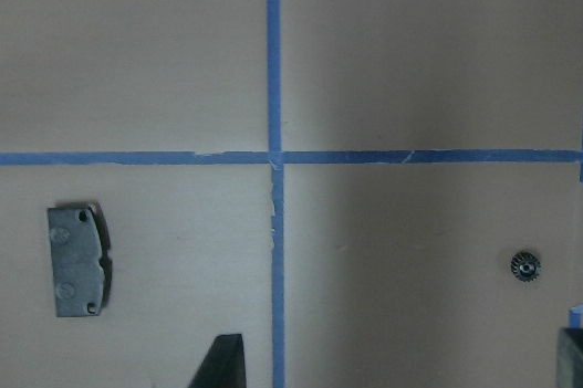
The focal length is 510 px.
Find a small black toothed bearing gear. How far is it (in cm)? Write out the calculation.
Location: (524, 262)
Edges: (510, 266), (540, 266)
Size in the image = 540 - 510 = 30 px
Real size ≈ 2.3 cm
Distance = focal length × real size / size in the image = 510 × 2.3 / 30 = 39.1 cm
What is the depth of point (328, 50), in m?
0.391
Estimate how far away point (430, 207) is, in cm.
40.6
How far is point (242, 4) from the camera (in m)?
0.387
